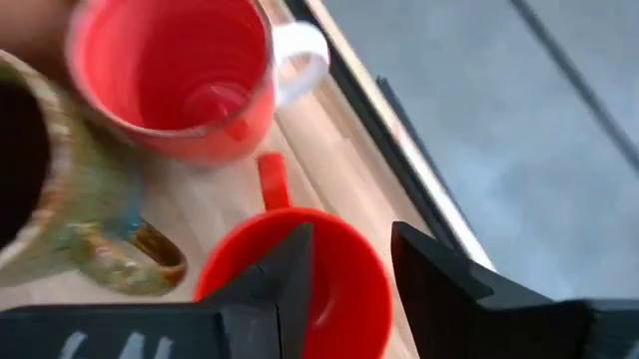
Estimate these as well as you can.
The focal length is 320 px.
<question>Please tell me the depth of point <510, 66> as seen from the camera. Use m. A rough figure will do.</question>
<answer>I'd estimate 1.5 metres.</answer>
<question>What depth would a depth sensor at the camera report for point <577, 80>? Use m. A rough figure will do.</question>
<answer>That's 1.6 metres.</answer>
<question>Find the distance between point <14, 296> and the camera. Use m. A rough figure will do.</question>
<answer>It's 0.3 metres away.</answer>
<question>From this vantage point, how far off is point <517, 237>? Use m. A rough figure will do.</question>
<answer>The camera is 1.3 metres from point <517, 237>.</answer>
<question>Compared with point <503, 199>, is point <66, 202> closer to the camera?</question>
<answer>yes</answer>
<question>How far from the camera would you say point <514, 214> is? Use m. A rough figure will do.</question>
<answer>Depth: 1.4 metres.</answer>
